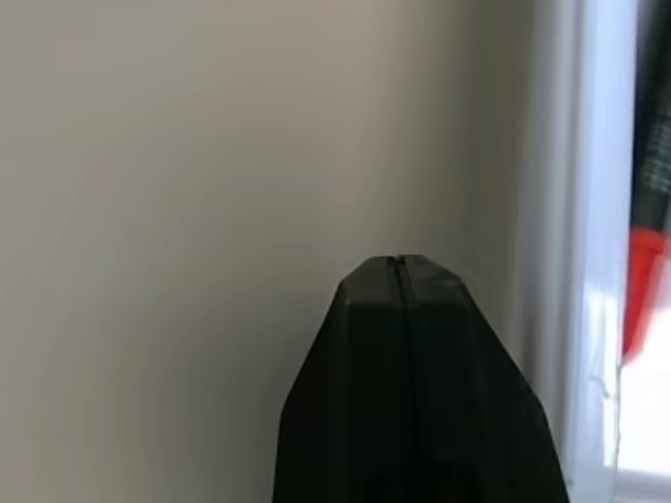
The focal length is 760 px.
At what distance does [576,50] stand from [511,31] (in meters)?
0.028

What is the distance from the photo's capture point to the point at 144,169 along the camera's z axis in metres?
0.217

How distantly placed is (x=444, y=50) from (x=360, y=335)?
0.449 feet

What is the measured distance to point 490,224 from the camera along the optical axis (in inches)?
7.78

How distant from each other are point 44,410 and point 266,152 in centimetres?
9.4

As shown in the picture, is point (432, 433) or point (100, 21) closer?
point (432, 433)

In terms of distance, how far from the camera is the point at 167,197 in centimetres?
21.4

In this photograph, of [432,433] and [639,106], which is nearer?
[432,433]

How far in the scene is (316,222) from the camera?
20.5 centimetres

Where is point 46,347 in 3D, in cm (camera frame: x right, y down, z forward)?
(-8.1, 2.7, 21.0)

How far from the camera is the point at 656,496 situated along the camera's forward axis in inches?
6.96

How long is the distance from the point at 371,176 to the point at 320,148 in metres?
0.017

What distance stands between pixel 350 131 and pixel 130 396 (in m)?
0.094

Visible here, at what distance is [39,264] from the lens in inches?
8.50

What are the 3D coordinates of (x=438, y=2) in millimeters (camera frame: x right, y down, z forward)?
(29, -70, 212)

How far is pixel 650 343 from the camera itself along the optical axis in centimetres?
18.5

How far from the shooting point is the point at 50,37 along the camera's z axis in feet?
0.758

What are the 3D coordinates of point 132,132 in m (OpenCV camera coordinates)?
(-0.059, -0.035, 0.220)

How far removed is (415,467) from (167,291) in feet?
0.478

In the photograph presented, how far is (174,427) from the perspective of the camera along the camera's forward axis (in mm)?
200

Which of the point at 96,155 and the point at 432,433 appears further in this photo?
the point at 96,155
